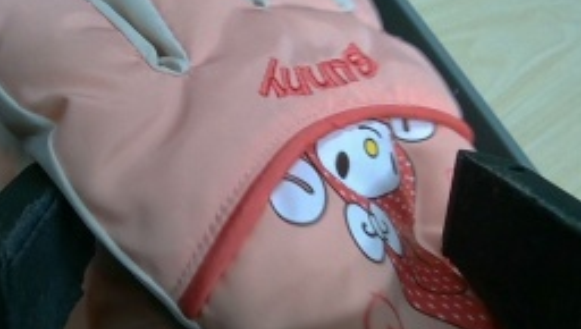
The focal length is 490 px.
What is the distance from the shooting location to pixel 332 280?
8.6cm

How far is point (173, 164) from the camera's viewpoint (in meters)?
0.08

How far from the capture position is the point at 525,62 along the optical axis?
1.109ft

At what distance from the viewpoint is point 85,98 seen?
0.08 meters

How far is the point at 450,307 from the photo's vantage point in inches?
3.60

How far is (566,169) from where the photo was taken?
31.2 cm

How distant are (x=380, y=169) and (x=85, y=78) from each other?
5.8 cm

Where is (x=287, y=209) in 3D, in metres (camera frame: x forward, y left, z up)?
(0.087, 0.001, -0.008)

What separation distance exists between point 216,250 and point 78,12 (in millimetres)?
51

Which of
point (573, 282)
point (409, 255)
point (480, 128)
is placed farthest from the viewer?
point (480, 128)

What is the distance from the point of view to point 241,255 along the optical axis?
0.08 meters

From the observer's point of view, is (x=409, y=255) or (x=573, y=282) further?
(x=409, y=255)

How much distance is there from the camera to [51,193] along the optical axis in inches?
2.97

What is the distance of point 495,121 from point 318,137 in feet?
0.30

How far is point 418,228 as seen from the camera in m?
0.10

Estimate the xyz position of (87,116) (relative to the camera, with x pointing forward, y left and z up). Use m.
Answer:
(0.079, 0.034, 0.008)

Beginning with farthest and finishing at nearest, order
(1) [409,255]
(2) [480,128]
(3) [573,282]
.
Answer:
(2) [480,128]
(1) [409,255]
(3) [573,282]

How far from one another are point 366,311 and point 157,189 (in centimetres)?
4.1

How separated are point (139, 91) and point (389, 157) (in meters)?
0.05

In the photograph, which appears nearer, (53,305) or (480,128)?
(53,305)

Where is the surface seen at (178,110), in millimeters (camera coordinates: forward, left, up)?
(86, 20, 10)

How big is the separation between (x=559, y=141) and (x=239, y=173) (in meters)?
0.29
